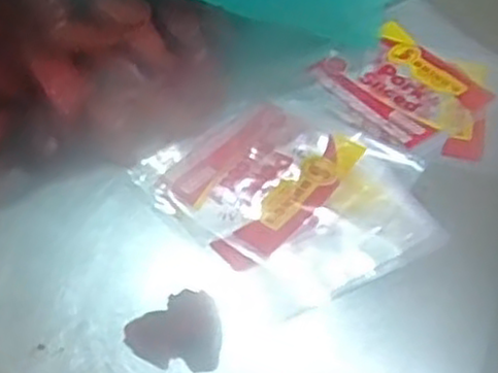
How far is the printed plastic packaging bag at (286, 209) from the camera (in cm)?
62.6
